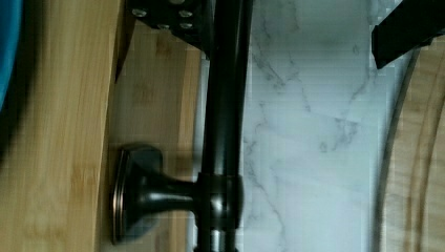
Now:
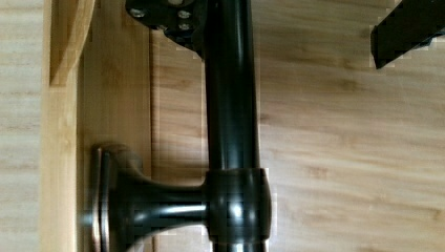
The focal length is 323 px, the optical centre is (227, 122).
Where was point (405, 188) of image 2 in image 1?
out of view
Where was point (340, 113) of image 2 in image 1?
out of view
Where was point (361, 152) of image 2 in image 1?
out of view
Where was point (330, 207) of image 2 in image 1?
out of view
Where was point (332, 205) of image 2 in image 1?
out of view
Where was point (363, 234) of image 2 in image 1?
out of view
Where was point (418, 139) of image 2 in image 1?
out of view
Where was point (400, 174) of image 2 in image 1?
out of view
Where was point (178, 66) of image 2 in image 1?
out of view
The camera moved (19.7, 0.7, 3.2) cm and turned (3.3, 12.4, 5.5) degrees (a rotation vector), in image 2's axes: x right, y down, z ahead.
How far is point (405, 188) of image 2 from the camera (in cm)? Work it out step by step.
Match in image 1: out of view, so can't triangulate
Estimated depth ~ 20.5 cm
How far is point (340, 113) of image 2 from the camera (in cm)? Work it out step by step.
Match in image 1: out of view, so can't triangulate
Estimated depth ~ 21.1 cm
